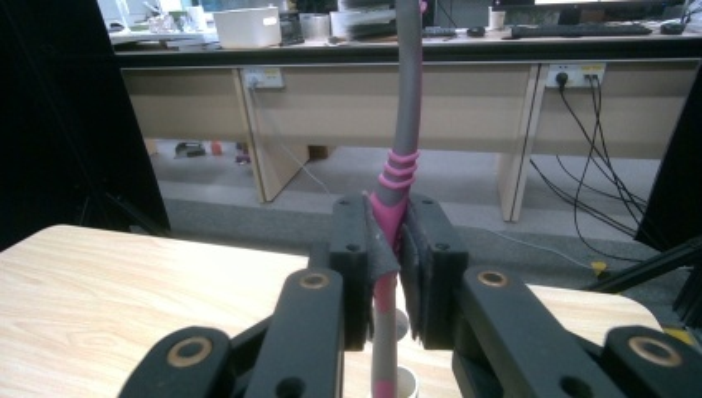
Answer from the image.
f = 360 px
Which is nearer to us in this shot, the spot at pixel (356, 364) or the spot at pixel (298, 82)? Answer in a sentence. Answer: Pretty sure it's the spot at pixel (356, 364).
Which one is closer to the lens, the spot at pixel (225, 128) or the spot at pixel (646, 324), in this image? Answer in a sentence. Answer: The spot at pixel (646, 324) is nearer.
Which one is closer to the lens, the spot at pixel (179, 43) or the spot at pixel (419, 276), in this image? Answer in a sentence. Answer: The nearer one is the spot at pixel (419, 276).
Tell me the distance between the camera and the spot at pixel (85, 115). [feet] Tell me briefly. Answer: Around 4.0 feet.
